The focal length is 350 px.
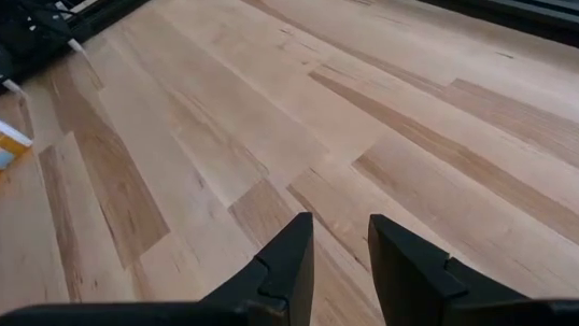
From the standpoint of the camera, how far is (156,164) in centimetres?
33.3

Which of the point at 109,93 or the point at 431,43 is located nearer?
the point at 431,43

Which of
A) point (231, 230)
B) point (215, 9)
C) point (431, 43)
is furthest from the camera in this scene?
point (215, 9)

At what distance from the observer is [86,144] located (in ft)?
1.29

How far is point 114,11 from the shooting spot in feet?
1.91

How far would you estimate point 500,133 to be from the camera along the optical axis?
229mm

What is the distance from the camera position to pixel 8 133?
414 mm

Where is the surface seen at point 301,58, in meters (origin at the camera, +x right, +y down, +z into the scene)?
(0.013, -0.106, 0.357)

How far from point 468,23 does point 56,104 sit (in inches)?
19.67

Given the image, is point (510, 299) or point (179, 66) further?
point (179, 66)

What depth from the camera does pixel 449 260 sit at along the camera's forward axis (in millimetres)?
71

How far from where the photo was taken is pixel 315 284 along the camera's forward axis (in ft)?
0.70

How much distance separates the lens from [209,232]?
264 mm

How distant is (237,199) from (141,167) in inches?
4.72

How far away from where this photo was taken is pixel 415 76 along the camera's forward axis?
0.946 ft

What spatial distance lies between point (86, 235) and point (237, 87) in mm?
192

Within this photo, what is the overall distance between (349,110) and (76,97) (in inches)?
14.72

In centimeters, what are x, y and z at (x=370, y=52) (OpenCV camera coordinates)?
(7.8, -10.5, 32.7)

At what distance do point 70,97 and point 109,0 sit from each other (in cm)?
23.4

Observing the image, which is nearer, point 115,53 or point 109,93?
point 109,93

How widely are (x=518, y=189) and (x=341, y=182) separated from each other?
113mm

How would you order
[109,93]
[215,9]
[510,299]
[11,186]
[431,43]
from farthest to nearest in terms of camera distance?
[215,9], [109,93], [11,186], [431,43], [510,299]

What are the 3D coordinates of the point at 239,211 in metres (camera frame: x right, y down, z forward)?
(-0.037, 0.037, 0.266)
